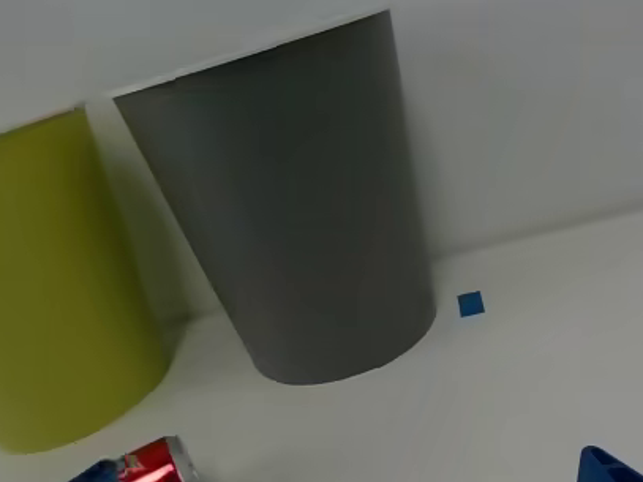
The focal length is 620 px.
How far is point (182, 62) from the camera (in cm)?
51.0
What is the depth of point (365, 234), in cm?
40.6
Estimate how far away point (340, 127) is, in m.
0.370
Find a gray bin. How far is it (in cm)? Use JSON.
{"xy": [300, 193], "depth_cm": 38.0}
